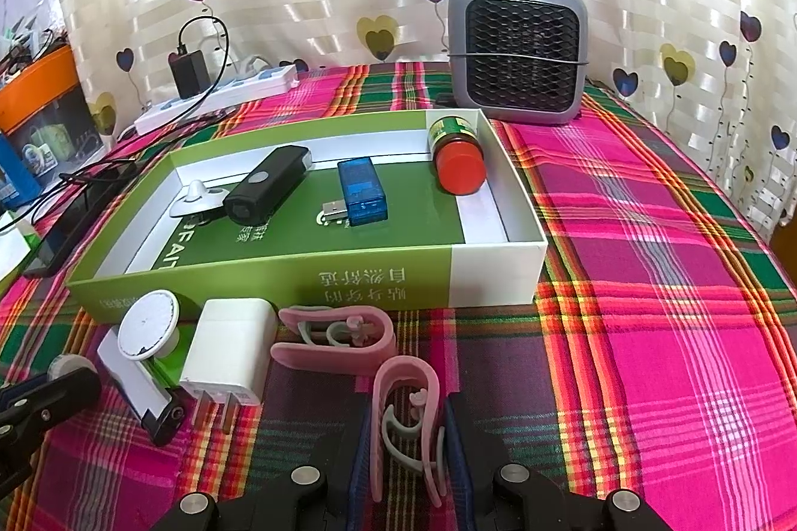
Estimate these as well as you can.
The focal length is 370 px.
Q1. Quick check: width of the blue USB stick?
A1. About 0.02 meters.

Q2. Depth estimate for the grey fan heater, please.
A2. About 0.22 meters.

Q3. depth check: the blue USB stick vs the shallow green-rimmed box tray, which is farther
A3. The blue USB stick.

